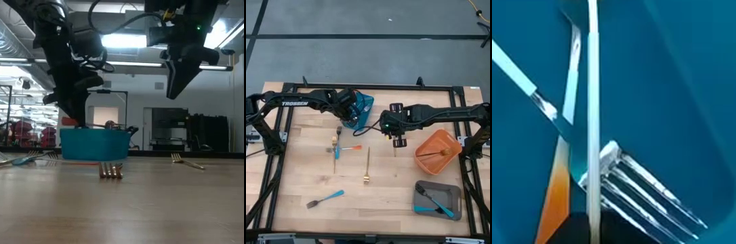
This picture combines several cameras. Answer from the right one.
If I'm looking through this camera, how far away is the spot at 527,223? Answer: Around 0.177 m
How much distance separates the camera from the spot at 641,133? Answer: Around 0.194 m
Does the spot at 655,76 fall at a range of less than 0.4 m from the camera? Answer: Yes
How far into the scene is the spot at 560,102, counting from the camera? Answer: Around 0.187 m
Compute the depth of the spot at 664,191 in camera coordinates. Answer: Around 0.192 m
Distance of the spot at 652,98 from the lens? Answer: Around 0.198 m
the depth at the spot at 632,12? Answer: Around 0.201 m
